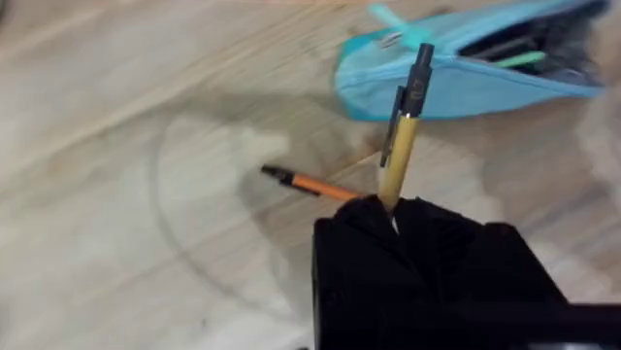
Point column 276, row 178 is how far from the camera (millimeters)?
Approximately 358 mm.
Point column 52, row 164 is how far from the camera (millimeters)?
Approximately 338 mm.
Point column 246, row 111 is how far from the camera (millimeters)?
Approximately 349 mm.
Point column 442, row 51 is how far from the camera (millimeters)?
Approximately 262 mm.
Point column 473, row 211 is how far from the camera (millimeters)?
Approximately 382 mm.
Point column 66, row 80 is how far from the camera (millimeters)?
Approximately 331 mm.
